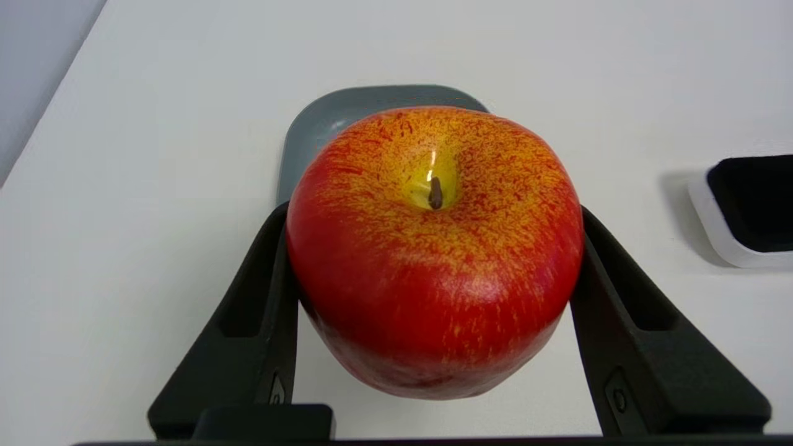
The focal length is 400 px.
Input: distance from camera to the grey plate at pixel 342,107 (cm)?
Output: 27.8 cm.
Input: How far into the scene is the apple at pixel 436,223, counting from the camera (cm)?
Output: 8.2 cm.
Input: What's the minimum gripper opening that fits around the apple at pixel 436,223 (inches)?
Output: 2.6 in.
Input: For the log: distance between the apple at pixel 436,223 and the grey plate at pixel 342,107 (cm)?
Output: 21.8 cm.
